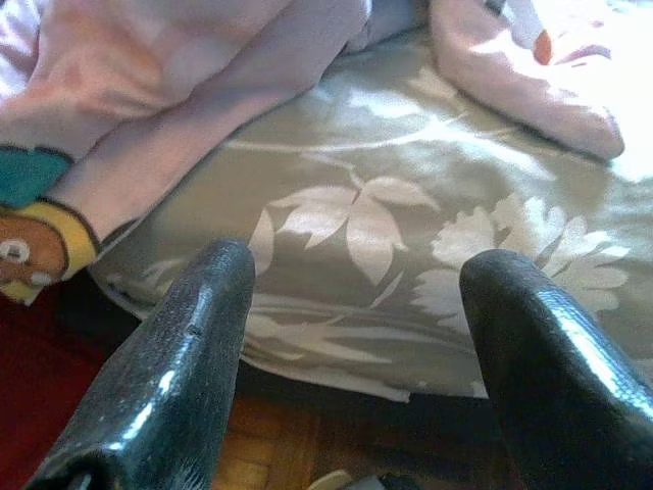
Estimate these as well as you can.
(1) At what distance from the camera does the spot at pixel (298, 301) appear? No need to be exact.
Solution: 0.26 meters
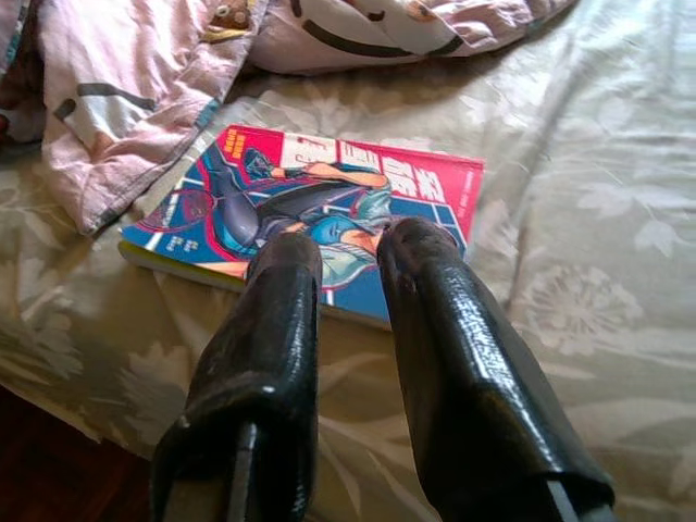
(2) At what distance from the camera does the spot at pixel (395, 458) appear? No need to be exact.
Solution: 0.23 meters
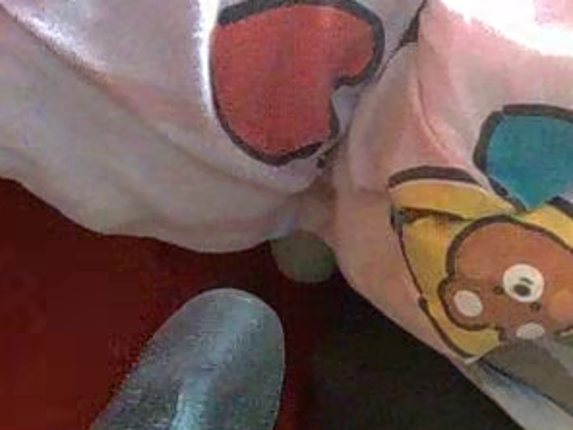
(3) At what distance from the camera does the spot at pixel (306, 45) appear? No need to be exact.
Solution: 0.25 meters
